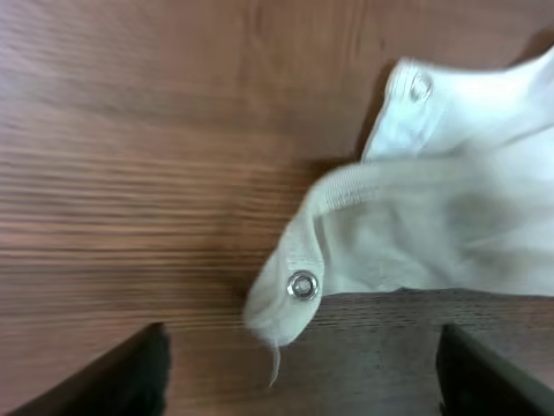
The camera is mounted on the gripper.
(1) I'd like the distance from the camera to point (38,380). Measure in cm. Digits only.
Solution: 13.9
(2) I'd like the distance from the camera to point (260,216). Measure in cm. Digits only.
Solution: 14.2
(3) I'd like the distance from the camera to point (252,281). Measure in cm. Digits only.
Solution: 14.7
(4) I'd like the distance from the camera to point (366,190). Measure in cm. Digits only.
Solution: 14.4
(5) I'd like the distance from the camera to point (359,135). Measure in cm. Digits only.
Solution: 14.2
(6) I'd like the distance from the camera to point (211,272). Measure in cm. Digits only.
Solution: 14.3
